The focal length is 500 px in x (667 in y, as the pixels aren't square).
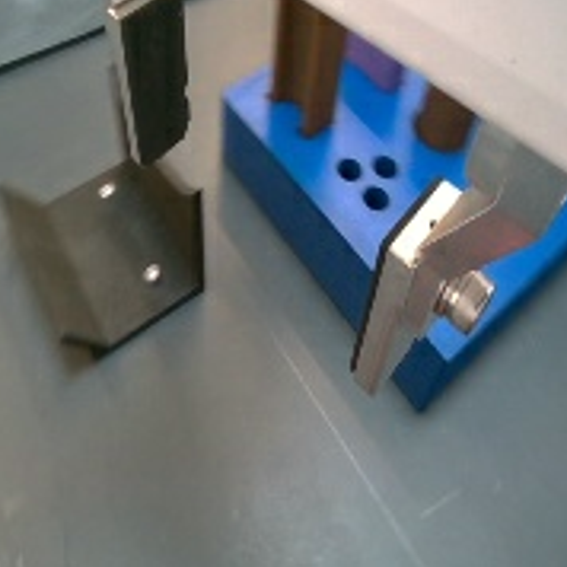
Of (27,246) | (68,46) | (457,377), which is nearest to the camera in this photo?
(27,246)

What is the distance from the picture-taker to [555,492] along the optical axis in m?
0.320

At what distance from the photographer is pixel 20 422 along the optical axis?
11.86 inches

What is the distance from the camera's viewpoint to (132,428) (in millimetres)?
308

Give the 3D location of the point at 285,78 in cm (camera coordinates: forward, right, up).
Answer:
(38.5, 0.0, 11.6)

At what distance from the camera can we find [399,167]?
1.226 ft

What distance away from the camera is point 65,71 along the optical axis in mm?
473

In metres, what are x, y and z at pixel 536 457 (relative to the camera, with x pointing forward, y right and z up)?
(0.330, 0.162, -0.084)

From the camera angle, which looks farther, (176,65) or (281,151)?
(281,151)

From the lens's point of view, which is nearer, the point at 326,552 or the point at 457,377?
the point at 326,552

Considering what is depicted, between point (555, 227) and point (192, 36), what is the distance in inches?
14.17

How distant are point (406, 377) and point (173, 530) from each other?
166 millimetres

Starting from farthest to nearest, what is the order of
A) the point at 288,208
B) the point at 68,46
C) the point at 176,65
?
the point at 68,46, the point at 288,208, the point at 176,65

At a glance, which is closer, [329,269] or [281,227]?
[329,269]

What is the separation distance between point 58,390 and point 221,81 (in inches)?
10.90

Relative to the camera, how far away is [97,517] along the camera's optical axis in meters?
0.279

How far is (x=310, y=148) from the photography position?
0.374 metres

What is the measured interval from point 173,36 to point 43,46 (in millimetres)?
406

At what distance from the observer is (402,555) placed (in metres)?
0.290

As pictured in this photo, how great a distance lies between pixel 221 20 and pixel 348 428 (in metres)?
0.366

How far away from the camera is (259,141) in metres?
0.379

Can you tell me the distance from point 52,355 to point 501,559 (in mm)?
300

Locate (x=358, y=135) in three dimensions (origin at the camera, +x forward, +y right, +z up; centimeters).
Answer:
(38.6, 5.5, 8.3)
